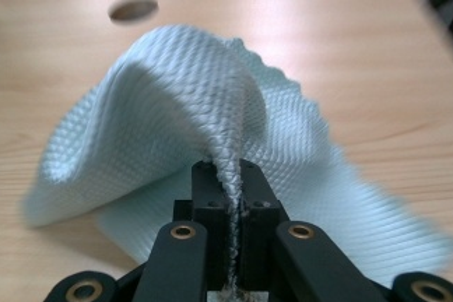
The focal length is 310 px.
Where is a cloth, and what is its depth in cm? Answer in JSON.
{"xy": [188, 104], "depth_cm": 8.9}
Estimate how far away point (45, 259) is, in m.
0.163
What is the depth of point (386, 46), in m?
0.241
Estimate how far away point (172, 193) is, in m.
0.157
